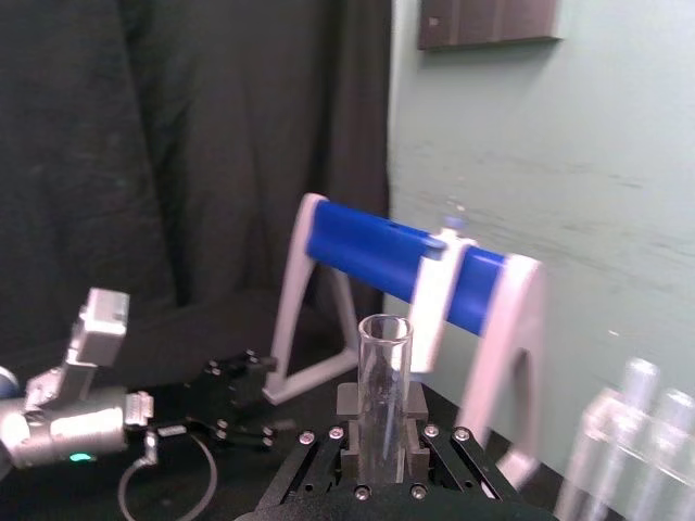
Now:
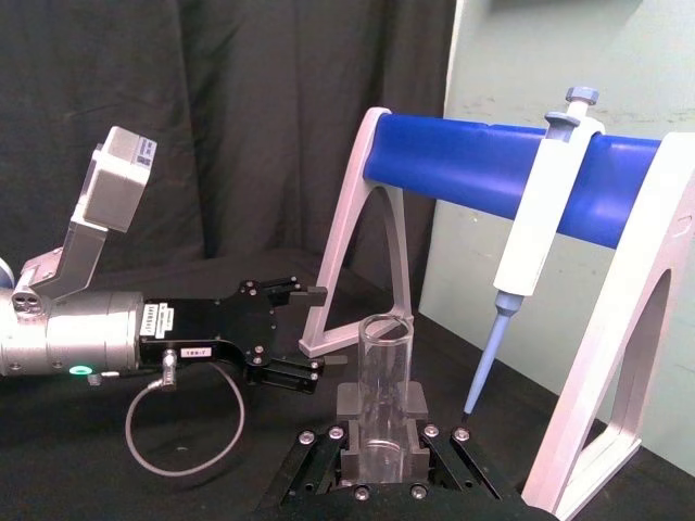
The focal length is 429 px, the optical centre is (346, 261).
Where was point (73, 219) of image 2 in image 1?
[67, 360]
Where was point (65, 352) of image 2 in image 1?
[67, 447]
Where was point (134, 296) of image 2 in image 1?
[118, 392]
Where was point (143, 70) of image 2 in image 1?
[108, 152]
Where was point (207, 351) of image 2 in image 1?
[181, 429]
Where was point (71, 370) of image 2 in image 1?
[71, 457]
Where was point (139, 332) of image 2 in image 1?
[125, 422]
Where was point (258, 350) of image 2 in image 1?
[222, 424]
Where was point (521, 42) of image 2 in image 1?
[449, 96]
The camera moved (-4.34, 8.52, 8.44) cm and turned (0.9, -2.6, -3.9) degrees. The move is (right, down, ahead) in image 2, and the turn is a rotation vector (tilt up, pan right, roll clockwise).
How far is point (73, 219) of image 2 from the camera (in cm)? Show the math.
In image 1: (67, 360)
Lens distortion: small
With the camera's turn undone = (67, 360) rotated by (-0.9, 2.6, 3.9) degrees = (87, 346)
Disparity in y = 346 - 219 = 127 px
Pixels from centre = 346 - 261 = 85 px
Depth = (focal length * move down - pixels from centre * move ahead) / disparity = (429 * 8.52 - 85 * 8.44) / 127 = (3655.08 - 717.4) / 127 = 2937.68 / 127 = 23.1 cm
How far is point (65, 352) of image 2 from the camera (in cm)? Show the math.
In image 1: (67, 447)
Lens distortion: small
With the camera's turn undone = (67, 447) rotated by (-0.9, 2.6, 3.9) degrees = (80, 431)
Disparity in y = 431 - 352 = 79 px
Pixels from centre = 431 - 261 = 170 px
Depth = (focal length * move down - pixels from centre * move ahead) / disparity = (429 * 8.52 - 170 * 8.44) / 79 = (3655.08 - 1434.8) / 79 = 2220.28 / 79 = 28.1 cm
